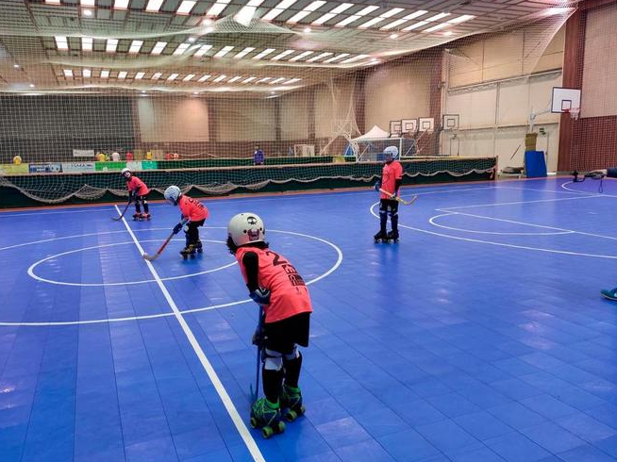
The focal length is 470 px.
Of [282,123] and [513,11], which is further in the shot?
[282,123]

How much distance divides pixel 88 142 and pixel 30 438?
128 ft

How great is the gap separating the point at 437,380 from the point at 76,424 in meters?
3.09

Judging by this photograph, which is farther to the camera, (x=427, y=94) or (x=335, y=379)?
(x=427, y=94)

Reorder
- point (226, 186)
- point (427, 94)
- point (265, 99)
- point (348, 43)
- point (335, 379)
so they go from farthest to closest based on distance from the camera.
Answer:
point (265, 99) → point (427, 94) → point (348, 43) → point (226, 186) → point (335, 379)

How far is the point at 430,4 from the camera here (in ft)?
68.7

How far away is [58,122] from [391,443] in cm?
3988

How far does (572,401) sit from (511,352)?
3.16ft

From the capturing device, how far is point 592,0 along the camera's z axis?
77.7 ft

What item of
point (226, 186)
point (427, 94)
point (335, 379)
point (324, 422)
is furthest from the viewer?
point (427, 94)

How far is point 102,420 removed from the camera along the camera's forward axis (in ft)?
12.4

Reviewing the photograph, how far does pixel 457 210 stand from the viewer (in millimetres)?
14800

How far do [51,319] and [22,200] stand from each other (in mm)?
13620

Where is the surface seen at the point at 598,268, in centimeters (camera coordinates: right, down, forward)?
(486, 63, 802)

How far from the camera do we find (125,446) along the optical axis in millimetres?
3429

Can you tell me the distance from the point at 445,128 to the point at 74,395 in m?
30.1

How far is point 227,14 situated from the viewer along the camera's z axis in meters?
21.6

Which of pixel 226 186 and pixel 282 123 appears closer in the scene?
pixel 226 186

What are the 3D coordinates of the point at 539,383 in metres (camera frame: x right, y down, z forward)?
(2.07, 1.37, 4.28)

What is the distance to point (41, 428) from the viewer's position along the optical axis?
366cm

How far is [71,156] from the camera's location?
123 ft

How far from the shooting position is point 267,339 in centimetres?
356

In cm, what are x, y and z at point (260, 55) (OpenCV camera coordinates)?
(-274, -1009, 2733)
